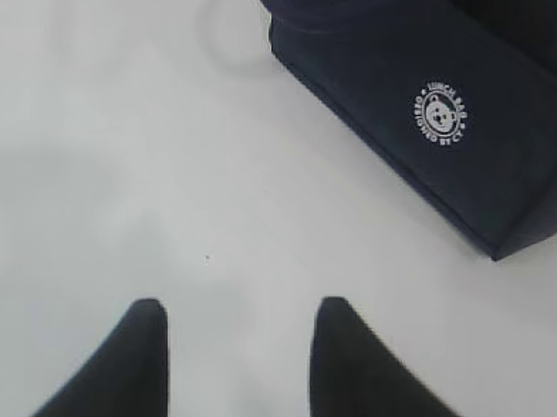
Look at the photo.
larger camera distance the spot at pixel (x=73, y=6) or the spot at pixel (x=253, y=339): The spot at pixel (x=73, y=6)
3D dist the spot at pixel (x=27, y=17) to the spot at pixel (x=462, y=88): 337 millimetres
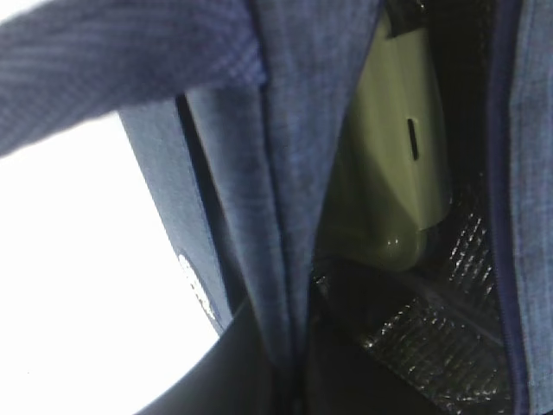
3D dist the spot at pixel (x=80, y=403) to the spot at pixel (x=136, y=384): 36 millimetres
